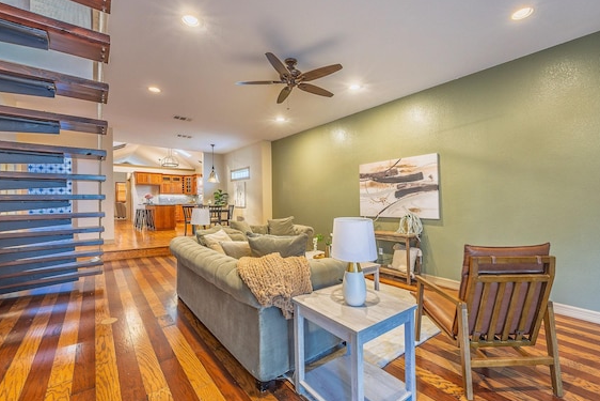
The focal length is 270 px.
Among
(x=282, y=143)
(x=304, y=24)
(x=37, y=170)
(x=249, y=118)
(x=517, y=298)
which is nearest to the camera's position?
(x=517, y=298)

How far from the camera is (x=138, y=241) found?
666cm

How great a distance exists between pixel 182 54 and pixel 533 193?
4119 millimetres

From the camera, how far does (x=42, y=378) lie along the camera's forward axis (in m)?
1.84

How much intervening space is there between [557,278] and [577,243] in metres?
0.41

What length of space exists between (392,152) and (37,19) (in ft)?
13.2

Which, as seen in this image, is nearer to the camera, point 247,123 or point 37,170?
point 37,170

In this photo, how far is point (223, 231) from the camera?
3.48 metres

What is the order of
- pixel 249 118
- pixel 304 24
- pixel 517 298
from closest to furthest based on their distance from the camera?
pixel 517 298
pixel 304 24
pixel 249 118

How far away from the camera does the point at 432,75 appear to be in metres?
3.44

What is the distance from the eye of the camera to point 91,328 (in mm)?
2557

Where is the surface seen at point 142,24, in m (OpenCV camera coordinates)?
(-1.41, -1.58, 2.42)

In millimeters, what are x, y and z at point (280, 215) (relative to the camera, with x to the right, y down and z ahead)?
(-509, 384, 6830)

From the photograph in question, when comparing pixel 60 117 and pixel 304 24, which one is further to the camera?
pixel 304 24

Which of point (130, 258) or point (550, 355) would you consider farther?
point (130, 258)

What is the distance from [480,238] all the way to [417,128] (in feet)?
5.68

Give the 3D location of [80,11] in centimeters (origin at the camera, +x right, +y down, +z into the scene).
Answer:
(-207, -178, 256)

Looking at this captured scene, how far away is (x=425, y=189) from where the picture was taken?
12.6 ft

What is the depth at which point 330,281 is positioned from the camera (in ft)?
6.61

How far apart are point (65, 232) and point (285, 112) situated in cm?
356

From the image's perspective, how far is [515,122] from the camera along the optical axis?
3066mm

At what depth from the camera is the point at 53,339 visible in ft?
7.73

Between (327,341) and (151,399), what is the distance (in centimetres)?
121
